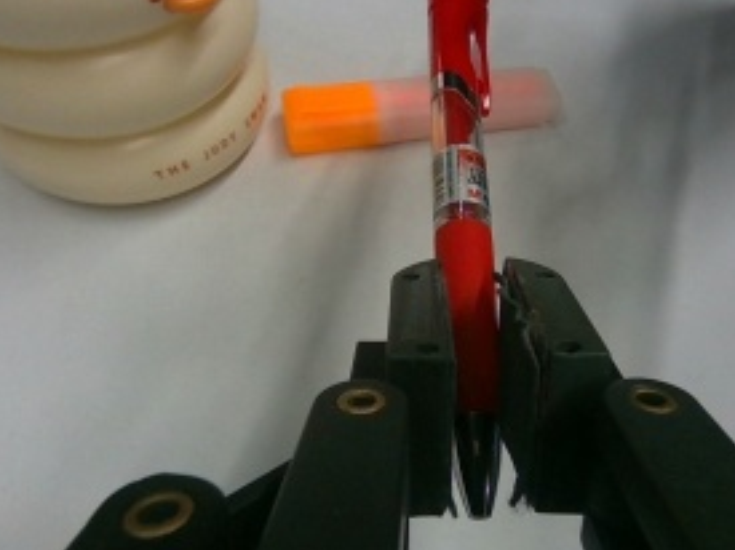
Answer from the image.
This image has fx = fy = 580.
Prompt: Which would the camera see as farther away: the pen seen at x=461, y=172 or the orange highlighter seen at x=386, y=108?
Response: orange highlighter

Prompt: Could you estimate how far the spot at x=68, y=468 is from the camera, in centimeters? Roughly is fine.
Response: 17

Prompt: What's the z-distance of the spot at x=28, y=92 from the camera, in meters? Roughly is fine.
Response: 0.17

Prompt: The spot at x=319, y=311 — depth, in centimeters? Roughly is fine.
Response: 20

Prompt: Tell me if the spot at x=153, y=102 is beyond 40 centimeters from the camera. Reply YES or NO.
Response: NO

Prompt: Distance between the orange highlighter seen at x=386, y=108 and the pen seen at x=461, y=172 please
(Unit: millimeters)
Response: 139

